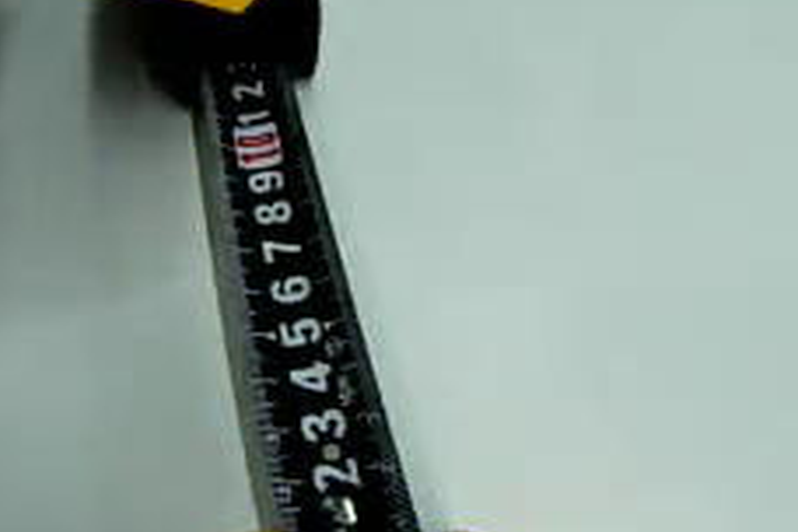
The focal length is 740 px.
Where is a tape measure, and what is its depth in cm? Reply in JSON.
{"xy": [323, 442], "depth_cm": 12.0}
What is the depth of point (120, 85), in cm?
20.7
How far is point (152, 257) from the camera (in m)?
0.169
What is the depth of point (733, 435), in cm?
13.6
